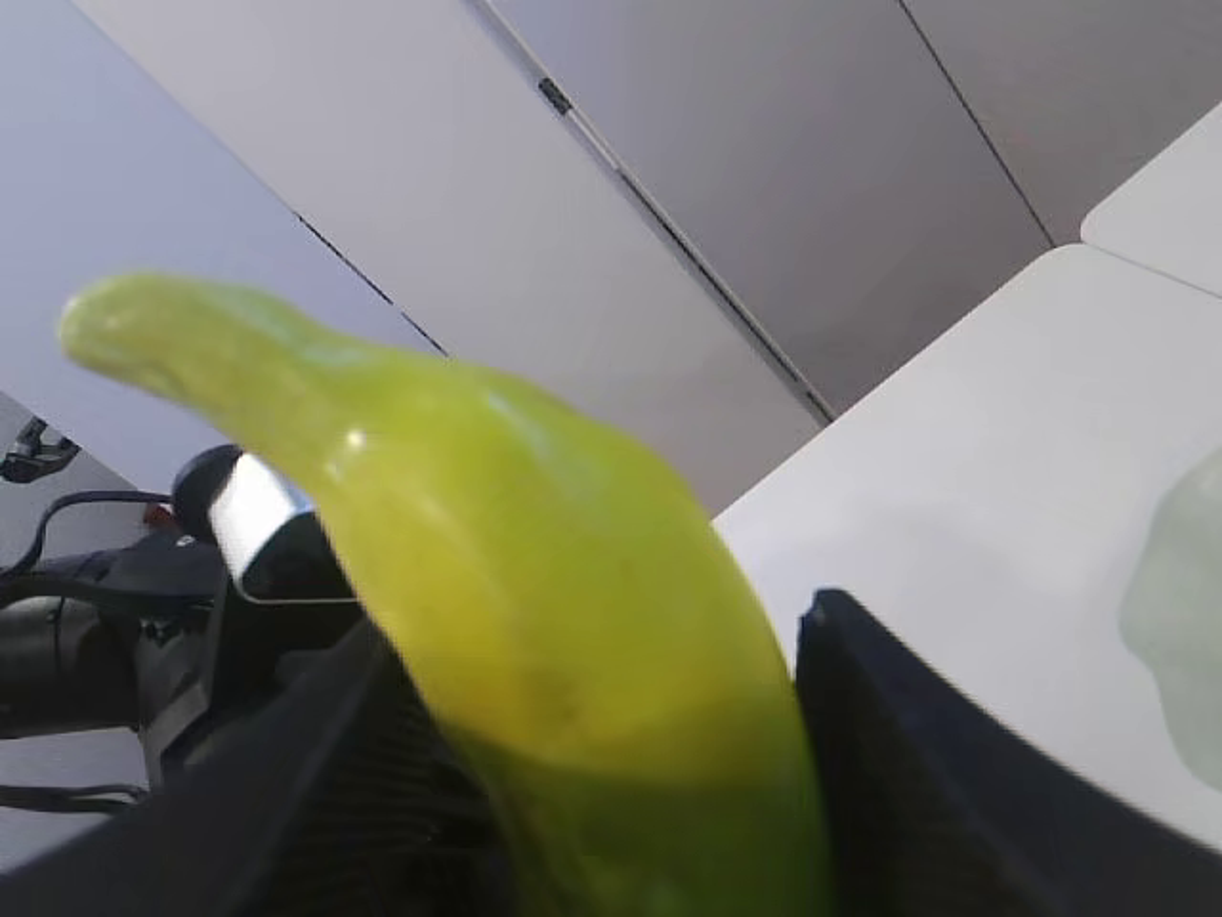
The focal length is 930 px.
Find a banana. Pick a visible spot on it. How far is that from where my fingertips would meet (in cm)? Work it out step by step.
Where the fingertips would meet: at (606, 618), depth ≈ 12.1 cm
Banana: at (556, 614), depth ≈ 9.2 cm
Ahead = object depth - fingertip depth = 9.2 - 12.1 = -2.9 cm
Right of the fingertips ≈ -0.5 cm
Down from the fingertips ≈ -0.7 cm
Straight-line distance = √(ahead² + right² + down²) = √((-2.9)² + (-0.5)² + (-0.7)²) = 3.0 cm
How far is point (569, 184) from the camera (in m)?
1.203
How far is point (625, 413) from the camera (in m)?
1.345
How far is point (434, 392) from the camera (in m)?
0.101
